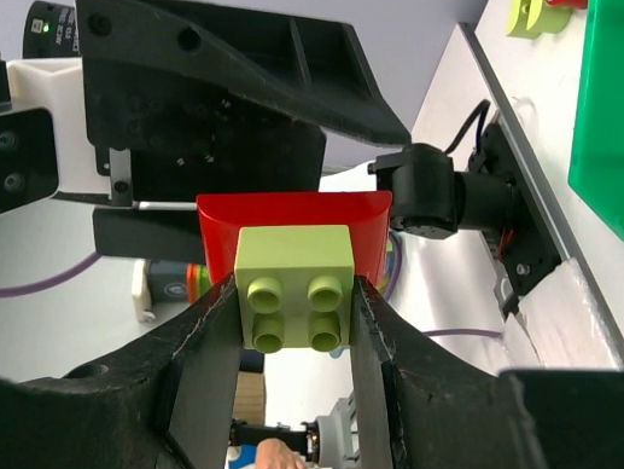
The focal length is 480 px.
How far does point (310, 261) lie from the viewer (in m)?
0.125

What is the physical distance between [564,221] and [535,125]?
4.45 inches

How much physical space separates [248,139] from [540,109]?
0.383m

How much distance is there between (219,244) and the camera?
0.487 ft

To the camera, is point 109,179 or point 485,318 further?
point 485,318

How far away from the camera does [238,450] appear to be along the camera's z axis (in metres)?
1.218

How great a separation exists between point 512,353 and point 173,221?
43.5 centimetres

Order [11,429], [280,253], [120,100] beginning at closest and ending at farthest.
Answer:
[11,429], [280,253], [120,100]

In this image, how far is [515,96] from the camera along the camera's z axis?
0.521 meters

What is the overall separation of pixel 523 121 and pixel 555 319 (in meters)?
0.214

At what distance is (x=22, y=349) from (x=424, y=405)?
116.64 inches

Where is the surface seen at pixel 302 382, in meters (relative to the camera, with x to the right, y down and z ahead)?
(-0.032, 0.489, 1.579)

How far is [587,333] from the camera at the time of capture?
0.392 meters

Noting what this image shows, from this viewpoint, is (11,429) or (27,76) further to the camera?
(27,76)

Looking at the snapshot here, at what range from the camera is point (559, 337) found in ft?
1.396

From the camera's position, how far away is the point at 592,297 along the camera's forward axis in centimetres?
39.2

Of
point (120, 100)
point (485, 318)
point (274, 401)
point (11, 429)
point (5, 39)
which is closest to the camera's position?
point (11, 429)

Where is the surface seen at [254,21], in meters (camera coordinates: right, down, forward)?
(-0.022, -0.080, 0.176)

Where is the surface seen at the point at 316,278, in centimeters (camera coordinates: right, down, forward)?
(0.1, 1.2, 12.5)

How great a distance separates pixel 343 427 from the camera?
1048 mm

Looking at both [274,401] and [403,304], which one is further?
[274,401]

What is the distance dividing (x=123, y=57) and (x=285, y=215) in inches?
3.27

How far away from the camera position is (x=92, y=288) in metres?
2.716
